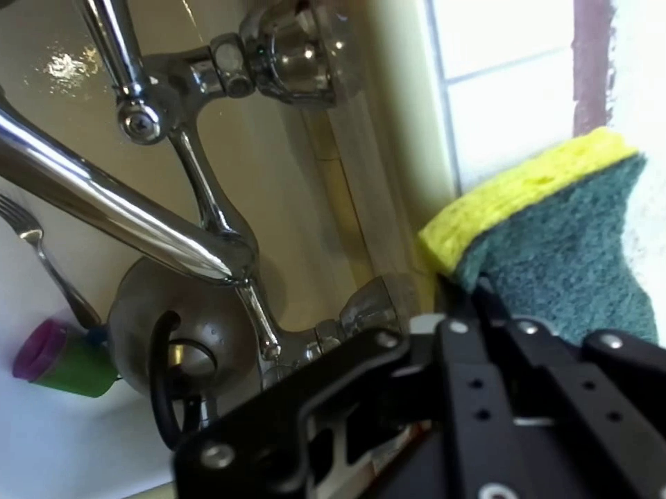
the point at column 220, row 60 camera range (centimetres) = 27
nearest to cam (the point at column 451, row 206|the point at column 427, row 336) = point at column 427, row 336
camera-to-point at column 217, row 435 distance (centimetres) = 9
more distant of the point at column 272, row 56 / the point at column 150, row 77 = point at column 272, row 56
the point at column 249, row 76 depth from viewpoint (centimetres) = 27
